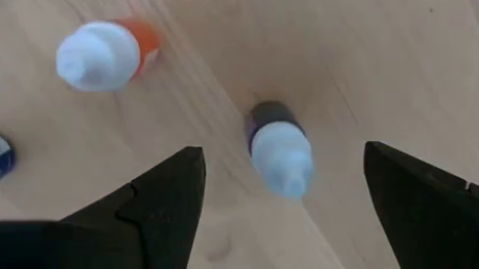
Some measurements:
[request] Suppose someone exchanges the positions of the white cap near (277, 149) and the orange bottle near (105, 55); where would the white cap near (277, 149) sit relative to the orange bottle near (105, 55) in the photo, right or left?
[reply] left
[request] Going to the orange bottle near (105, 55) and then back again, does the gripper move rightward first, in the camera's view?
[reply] no
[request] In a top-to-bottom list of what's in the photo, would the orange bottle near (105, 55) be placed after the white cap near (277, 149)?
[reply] no
